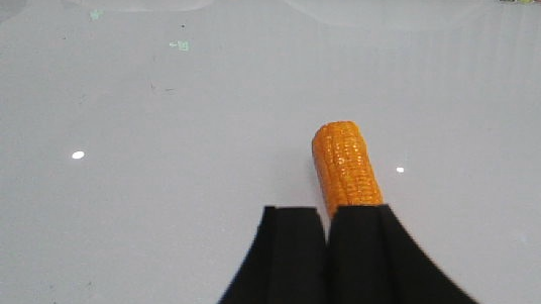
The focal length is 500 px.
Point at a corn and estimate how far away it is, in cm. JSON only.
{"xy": [339, 150], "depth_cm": 37.9}
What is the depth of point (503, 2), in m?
0.829
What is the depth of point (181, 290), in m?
0.317
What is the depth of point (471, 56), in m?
0.637
